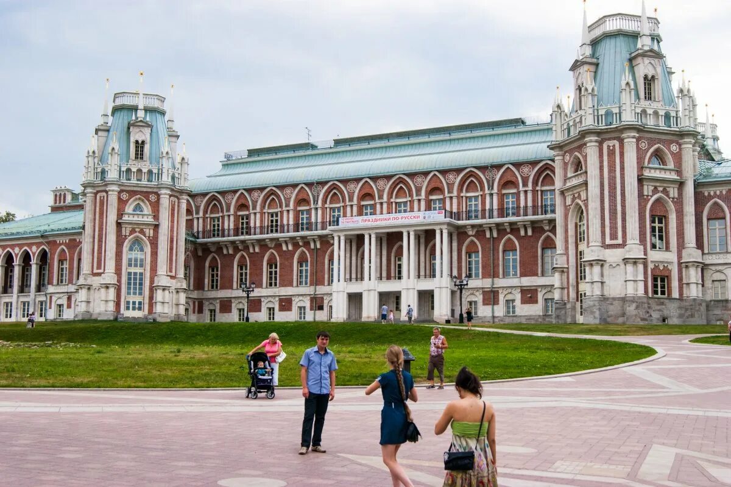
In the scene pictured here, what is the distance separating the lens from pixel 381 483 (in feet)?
36.0

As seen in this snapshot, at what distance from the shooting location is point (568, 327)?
48.1 metres

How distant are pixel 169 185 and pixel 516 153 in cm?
2694

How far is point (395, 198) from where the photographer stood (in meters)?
69.9

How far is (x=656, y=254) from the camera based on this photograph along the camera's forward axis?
174 feet

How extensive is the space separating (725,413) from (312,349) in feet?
31.3

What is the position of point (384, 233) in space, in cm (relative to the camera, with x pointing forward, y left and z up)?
(6562, -147, 79)

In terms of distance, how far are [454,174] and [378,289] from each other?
1119cm

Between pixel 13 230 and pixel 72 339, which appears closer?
pixel 72 339

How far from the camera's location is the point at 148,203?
6644 cm

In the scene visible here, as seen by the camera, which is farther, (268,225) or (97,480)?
(268,225)

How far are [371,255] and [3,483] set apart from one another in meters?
55.4

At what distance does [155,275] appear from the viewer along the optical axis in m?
65.6

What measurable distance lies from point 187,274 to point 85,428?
60883mm

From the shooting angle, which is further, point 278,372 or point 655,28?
point 655,28

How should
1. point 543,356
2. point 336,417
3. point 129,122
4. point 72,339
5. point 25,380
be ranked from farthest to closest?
point 129,122
point 72,339
point 543,356
point 25,380
point 336,417

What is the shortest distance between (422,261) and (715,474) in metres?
53.9

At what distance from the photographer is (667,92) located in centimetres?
5591

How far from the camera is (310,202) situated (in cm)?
7306

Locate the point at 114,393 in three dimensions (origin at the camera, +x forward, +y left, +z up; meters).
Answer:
(22.39, 6.55, -3.91)

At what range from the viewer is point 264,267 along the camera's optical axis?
73812mm

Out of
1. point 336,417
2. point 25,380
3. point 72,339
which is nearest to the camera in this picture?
point 336,417

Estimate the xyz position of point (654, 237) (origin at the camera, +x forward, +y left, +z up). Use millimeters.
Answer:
(53375, -17971, 379)
